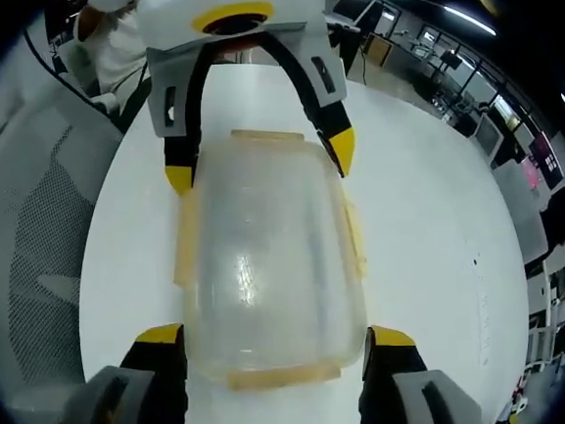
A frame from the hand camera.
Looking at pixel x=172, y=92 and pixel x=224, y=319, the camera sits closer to pixel x=172, y=92.
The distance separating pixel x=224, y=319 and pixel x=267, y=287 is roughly 4.2 centimeters.
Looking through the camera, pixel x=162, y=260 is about 16.7 centimeters away.
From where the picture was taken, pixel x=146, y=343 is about 6.5 centimeters away.
